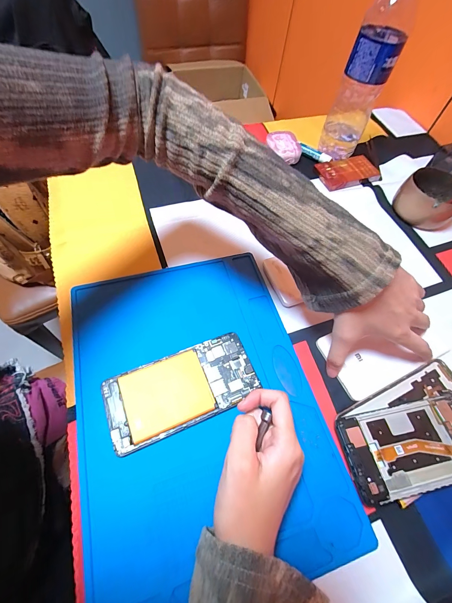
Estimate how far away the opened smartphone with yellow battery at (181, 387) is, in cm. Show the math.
Edge pixels: (107, 422), (248, 357)
True span ≈ 15.5 cm
Span in the image = √((248 - 107)² + (422 - 357)²) = 155 px
Focal length ≈ 280 px
Distance = focal length × true span / span in the image = 280 × 15.5 / 155 = 28.0 cm
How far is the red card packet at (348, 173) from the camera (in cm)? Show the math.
Edge pixels: (321, 182), (378, 168)
True span ≈ 9.9 cm
Span in the image = √((378 - 321)² + (182 - 168)²) = 59 px
Distance = focal length × true span / span in the image = 280 × 9.9 / 59 = 47.0 cm
